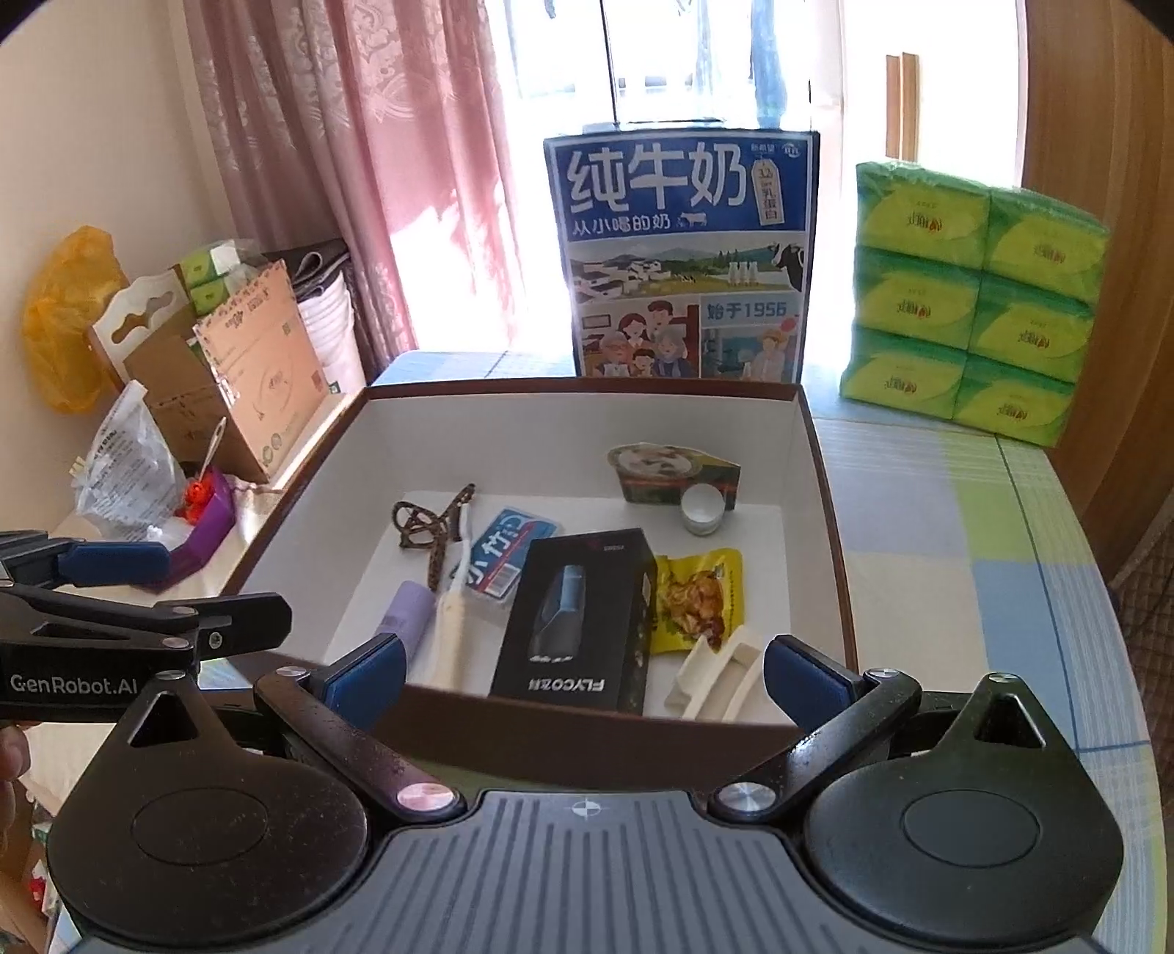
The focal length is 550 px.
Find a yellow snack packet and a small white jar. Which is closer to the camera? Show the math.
Yellow snack packet: at (698, 602), depth ≈ 35.6 cm
Small white jar: at (705, 511), depth ≈ 39.4 cm
Comparison: 35.6 < 39.4
Answer: yellow snack packet
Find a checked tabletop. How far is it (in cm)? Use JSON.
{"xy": [990, 528], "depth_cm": 38.0}
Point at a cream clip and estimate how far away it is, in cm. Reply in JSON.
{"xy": [715, 671], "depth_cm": 30.8}
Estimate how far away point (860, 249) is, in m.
0.423
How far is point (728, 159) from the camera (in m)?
0.361
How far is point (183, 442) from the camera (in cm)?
98.8
